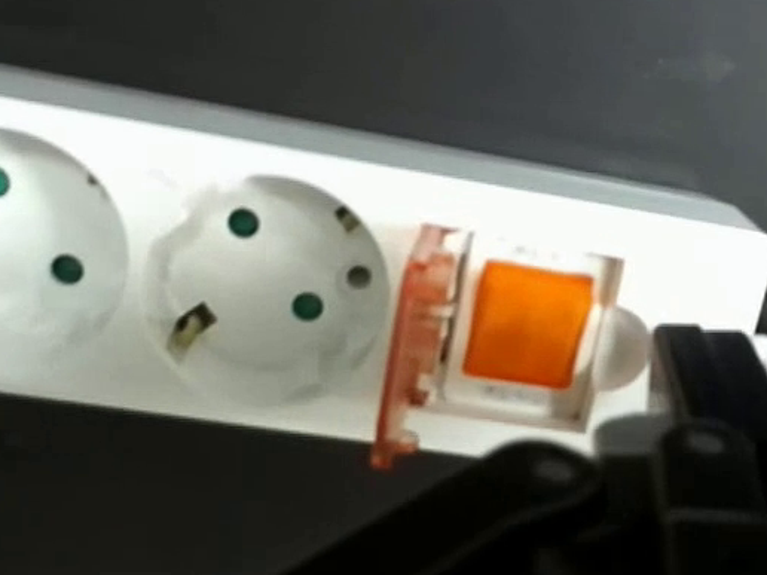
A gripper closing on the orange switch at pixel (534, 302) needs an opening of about 1.9cm.
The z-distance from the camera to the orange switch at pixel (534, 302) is 18.6cm.
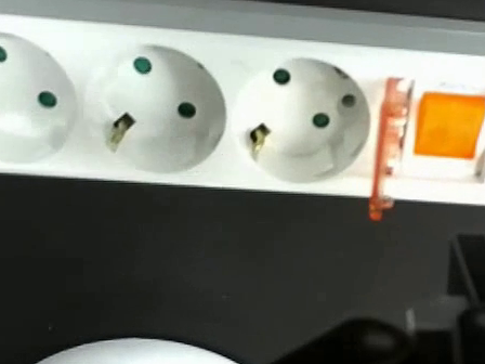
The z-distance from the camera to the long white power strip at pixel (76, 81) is 22.6cm.
